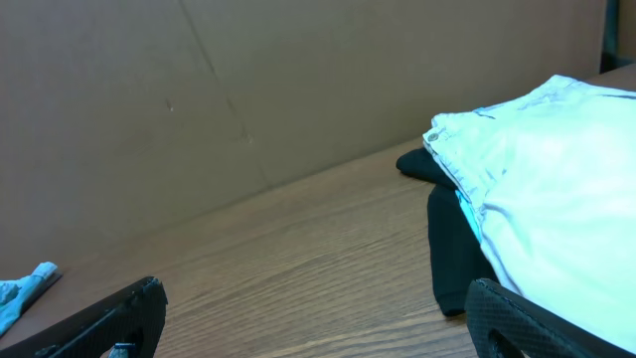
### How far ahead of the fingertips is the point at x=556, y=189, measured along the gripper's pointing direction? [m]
About 0.205 meters.

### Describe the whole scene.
A wooden surface with a plain brownish-grey panel behind it fills most of the view. Pale and black fabric lies on the right, and a bit of blue and dark material shows at the left edge. Two dark gripper fingers reach in from the bottom corners.

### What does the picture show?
A gripper's view of a wooden surface with pale and black cloth lying on its right side.

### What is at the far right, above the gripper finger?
A pale, light-blue-white piece of fabric

